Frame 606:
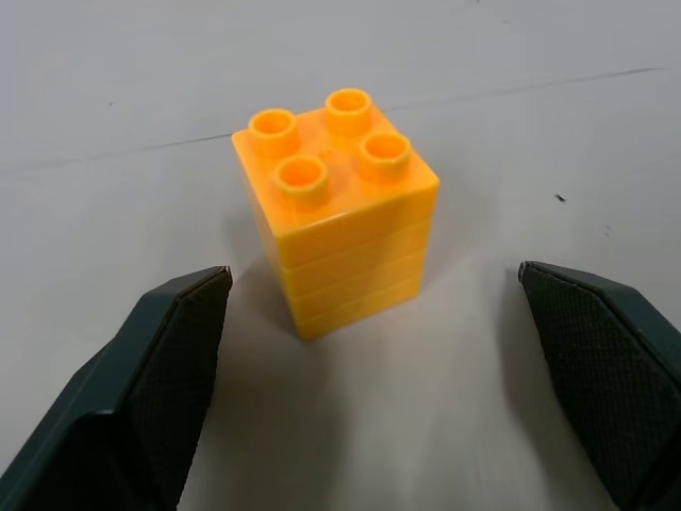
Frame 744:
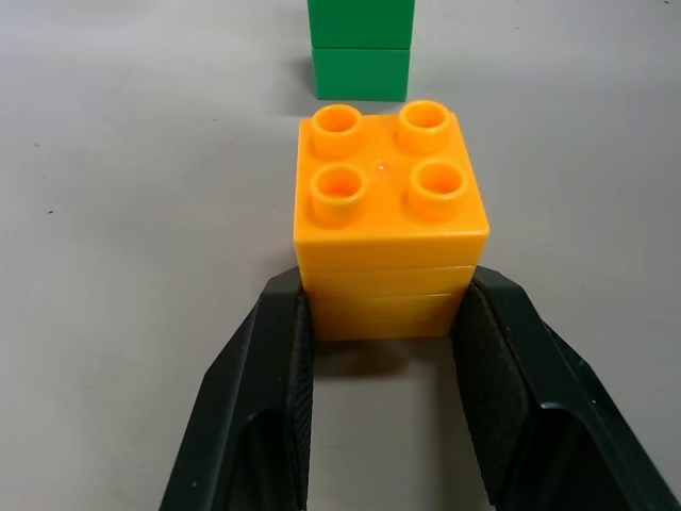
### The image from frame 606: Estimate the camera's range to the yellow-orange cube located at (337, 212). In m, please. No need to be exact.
It's about 0.08 meters away.

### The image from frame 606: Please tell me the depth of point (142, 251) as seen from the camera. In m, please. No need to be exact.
About 0.12 meters from the camera.

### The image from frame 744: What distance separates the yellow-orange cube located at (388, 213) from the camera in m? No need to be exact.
Maybe 0.07 meters.

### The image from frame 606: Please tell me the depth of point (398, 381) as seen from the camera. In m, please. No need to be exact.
I'd say 0.10 meters.

